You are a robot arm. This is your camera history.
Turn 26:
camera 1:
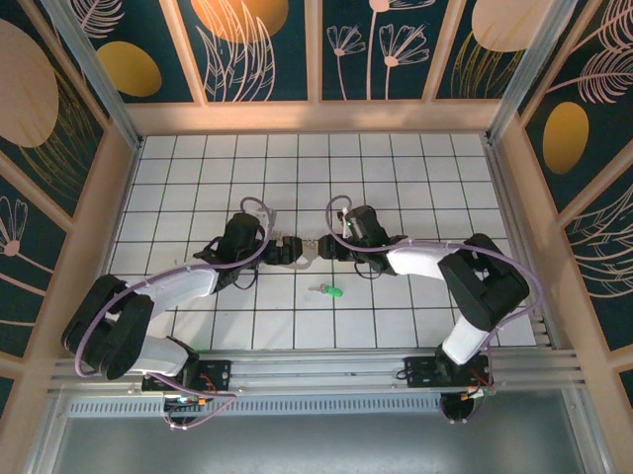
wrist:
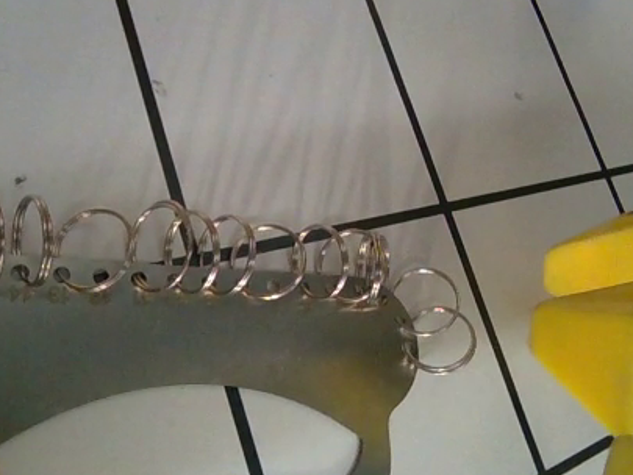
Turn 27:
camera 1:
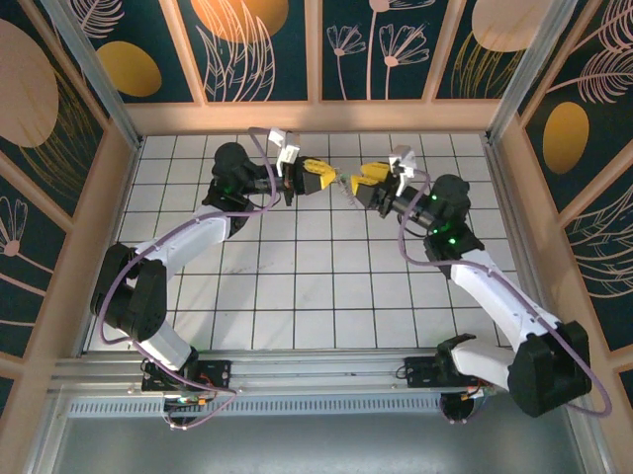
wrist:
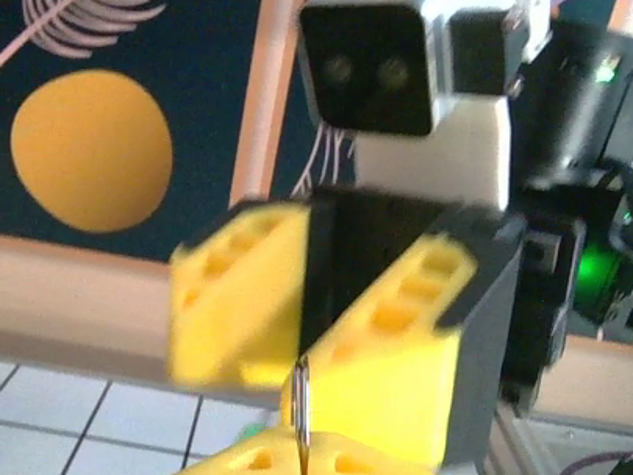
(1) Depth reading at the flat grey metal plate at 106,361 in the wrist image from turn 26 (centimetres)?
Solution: 15.8
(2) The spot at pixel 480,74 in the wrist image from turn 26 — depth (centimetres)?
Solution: 26.4
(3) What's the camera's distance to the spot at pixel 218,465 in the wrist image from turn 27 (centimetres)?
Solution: 7.8
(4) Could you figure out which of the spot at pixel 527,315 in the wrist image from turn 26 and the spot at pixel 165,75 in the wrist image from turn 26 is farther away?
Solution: spot at pixel 527,315 in the wrist image from turn 26
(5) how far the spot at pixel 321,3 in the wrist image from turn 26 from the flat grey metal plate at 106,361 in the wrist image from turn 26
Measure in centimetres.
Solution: 15.3
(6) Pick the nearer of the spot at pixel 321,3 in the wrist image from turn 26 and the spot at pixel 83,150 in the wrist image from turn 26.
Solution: spot at pixel 83,150 in the wrist image from turn 26
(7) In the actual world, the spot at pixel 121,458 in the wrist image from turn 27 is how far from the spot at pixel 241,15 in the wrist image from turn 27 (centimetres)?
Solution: 44.6
